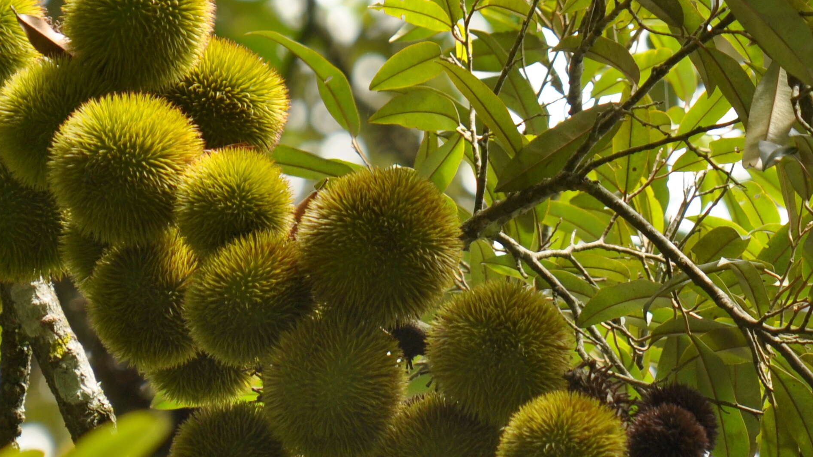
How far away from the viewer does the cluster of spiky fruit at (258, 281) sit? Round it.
approximately 114 centimeters
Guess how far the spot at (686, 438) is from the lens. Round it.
approximately 111 centimeters
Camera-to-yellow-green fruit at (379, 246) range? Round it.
approximately 114 centimeters
